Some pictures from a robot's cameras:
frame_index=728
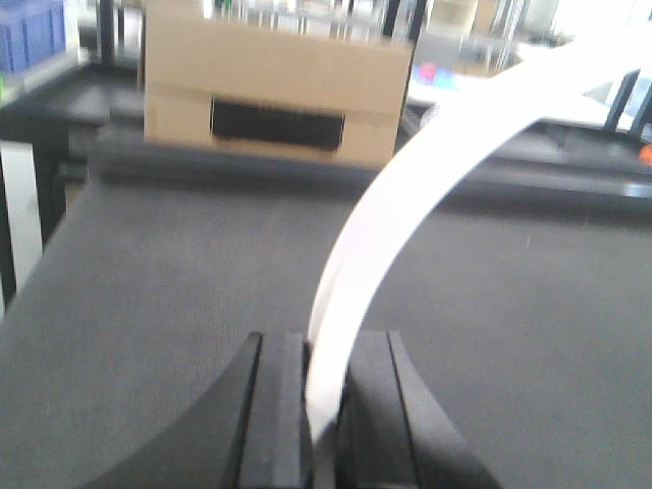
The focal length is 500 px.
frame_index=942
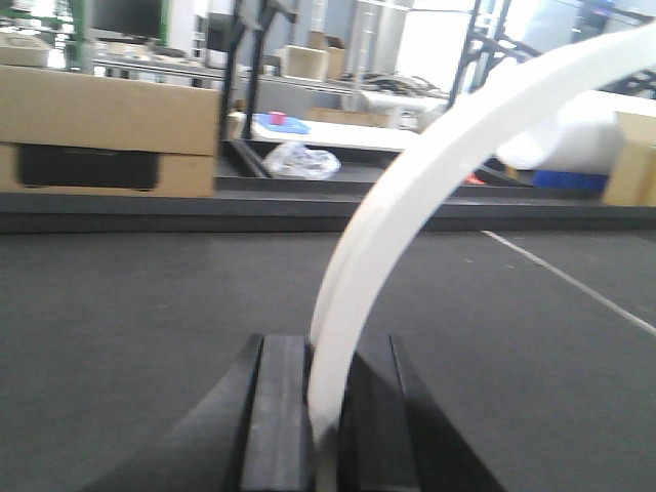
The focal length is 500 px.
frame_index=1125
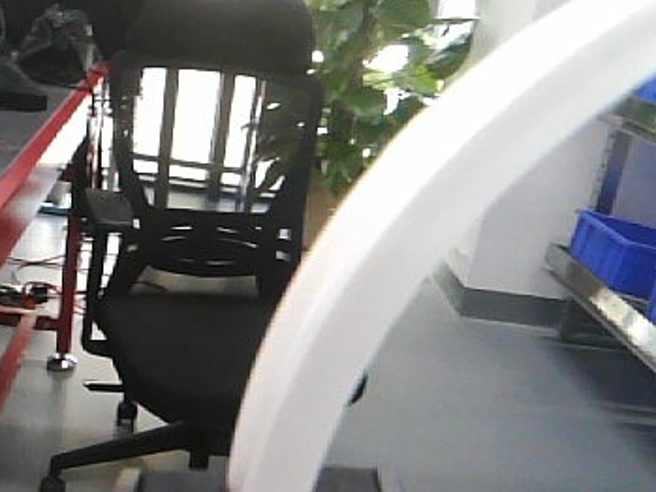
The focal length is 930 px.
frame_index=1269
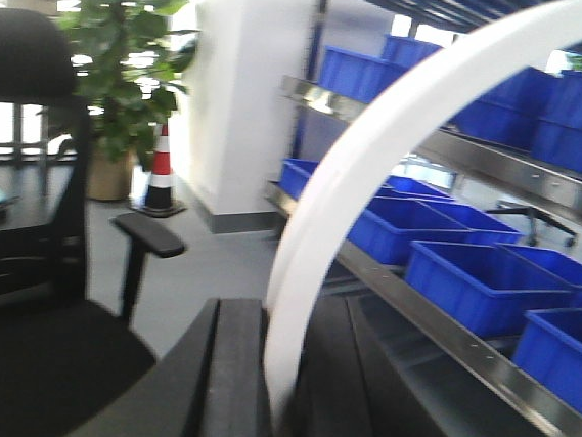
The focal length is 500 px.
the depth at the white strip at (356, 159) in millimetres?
about 86 mm

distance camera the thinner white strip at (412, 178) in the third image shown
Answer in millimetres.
about 86 mm

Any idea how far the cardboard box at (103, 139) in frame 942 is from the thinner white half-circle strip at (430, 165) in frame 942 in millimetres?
about 929 mm

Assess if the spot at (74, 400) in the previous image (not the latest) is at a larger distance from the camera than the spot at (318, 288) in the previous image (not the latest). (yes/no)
yes

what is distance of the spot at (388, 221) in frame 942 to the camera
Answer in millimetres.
about 92 mm

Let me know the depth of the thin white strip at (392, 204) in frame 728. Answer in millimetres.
about 96 mm

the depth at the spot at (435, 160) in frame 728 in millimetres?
about 95 mm

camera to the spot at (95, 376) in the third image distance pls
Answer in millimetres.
about 2243 mm

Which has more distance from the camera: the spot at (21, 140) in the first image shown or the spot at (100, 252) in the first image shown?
the spot at (21, 140) in the first image shown

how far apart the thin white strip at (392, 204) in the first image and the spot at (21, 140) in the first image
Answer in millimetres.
about 1250 mm

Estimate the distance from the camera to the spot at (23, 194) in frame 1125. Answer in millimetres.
about 1325 mm

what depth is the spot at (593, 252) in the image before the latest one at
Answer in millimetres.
about 2731 mm

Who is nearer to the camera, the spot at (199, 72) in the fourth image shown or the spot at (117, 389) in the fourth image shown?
the spot at (117, 389) in the fourth image shown

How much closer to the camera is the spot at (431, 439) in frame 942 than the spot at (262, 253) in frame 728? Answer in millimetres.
671 mm

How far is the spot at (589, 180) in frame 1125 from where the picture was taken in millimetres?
about 2949 mm

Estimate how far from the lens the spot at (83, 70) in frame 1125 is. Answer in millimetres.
about 2006 mm

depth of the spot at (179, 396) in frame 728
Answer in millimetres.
about 498 mm

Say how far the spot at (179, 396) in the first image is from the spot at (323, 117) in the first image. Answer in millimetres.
about 559 mm

